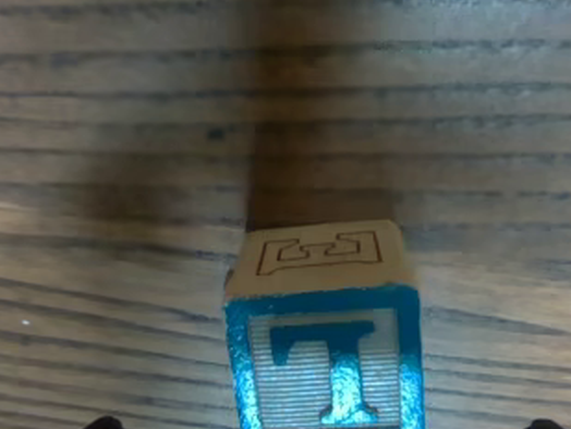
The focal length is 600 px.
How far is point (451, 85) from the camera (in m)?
0.110
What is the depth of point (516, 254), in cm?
12.0
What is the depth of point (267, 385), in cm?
9.5
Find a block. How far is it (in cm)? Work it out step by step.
Pixel: (320, 293)
Edge pixels: (229, 344), (417, 332)
Apparent size = √((417 - 229)² + (344 - 332)²) = 188 px
Real size ≈ 2.9 cm
Depth = focal length × real size / apparent size = 600 × 2.9 / 188 = 9.3 cm
